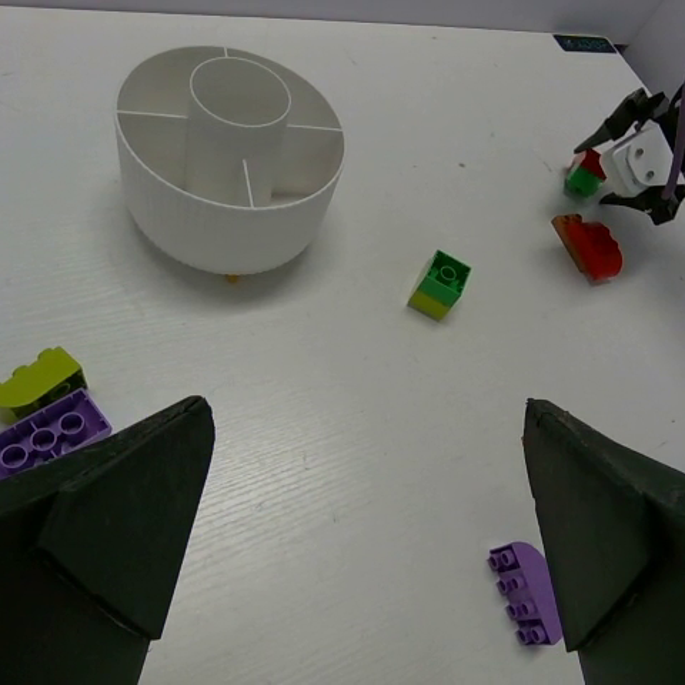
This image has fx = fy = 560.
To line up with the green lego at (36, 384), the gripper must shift left.
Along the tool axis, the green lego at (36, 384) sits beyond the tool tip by 9.9 centimeters.
